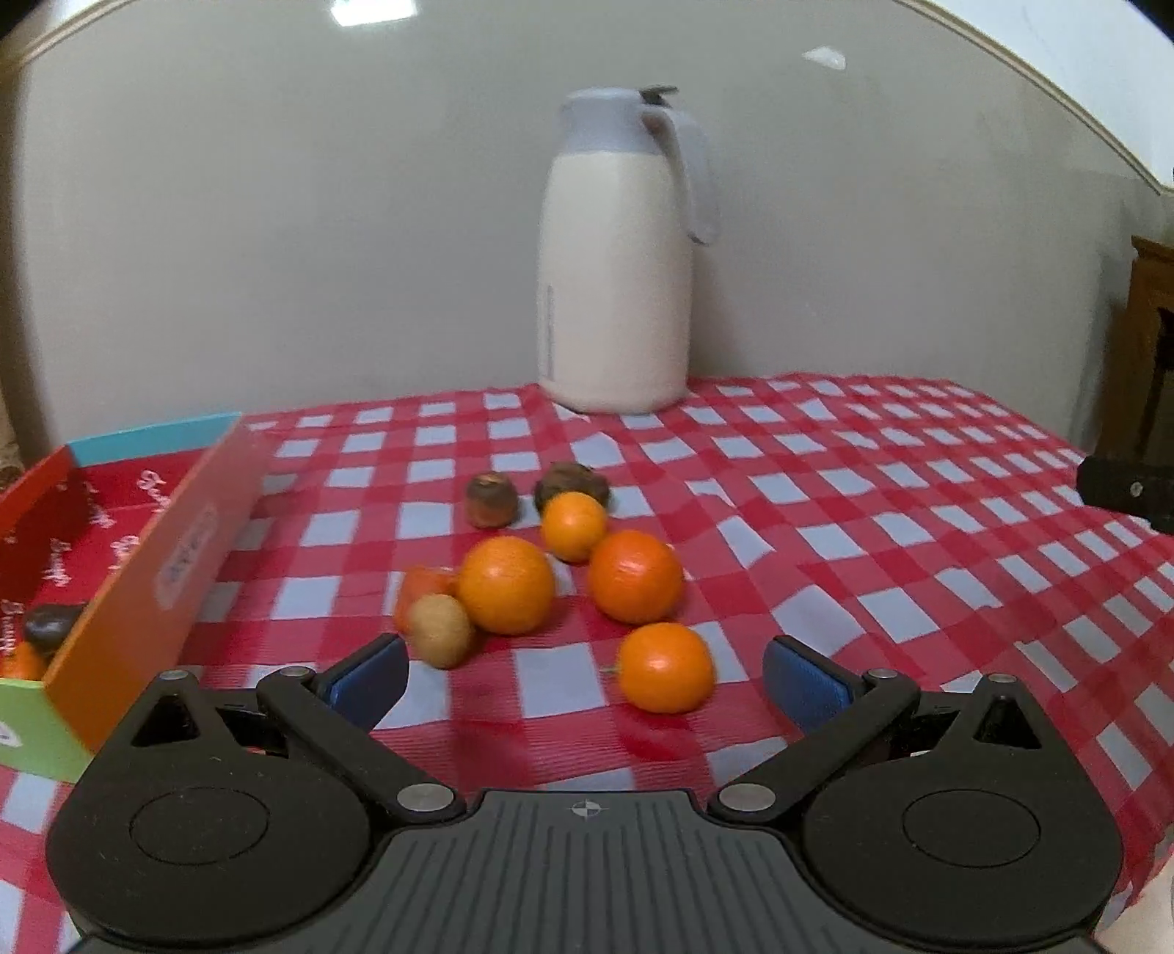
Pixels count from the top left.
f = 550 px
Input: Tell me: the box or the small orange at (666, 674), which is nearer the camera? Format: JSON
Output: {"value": "small orange"}
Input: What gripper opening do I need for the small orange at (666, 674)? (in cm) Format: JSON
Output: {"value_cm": 3.2}
